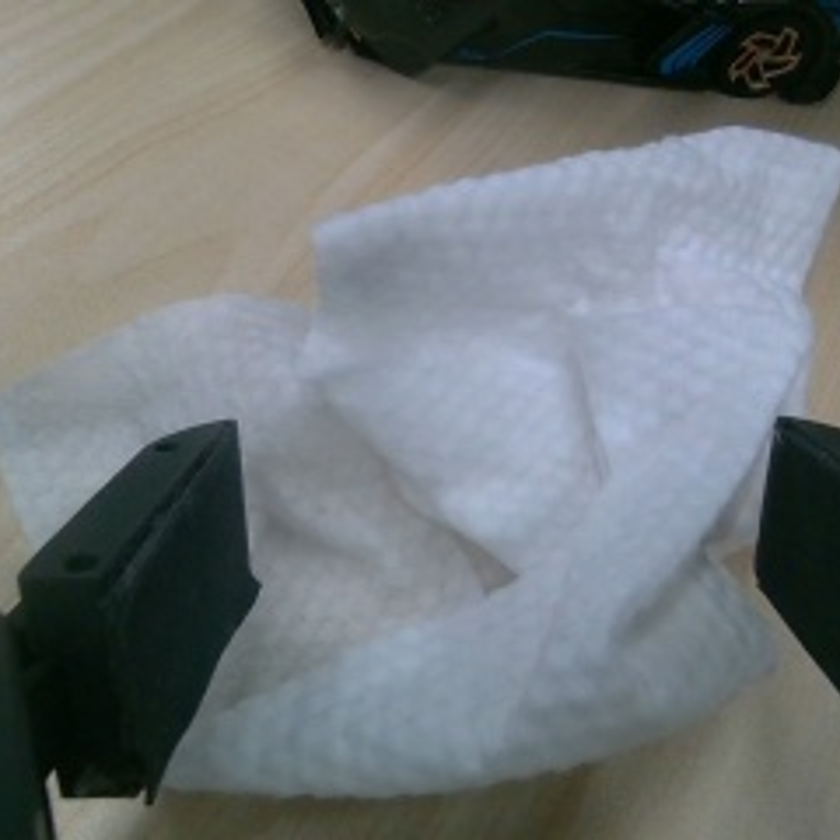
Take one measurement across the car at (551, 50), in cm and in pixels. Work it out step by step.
Physical span ≈ 11.7 cm
Edge pixels: (355, 50), (838, 50)
Apparent span = 838 - 355 = 483 px
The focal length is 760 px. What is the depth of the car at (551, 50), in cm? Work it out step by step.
Distance = focal length × physical span / apparent span = 760 × 11.7 / 483 = 18.4 cm
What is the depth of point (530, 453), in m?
0.09
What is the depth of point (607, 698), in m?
0.08
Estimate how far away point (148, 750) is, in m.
0.06
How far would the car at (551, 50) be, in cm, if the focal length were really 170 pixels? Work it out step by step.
Distance = focal length × physical span / apparent span = 170 × 11.7 / 483 = 4.1 cm
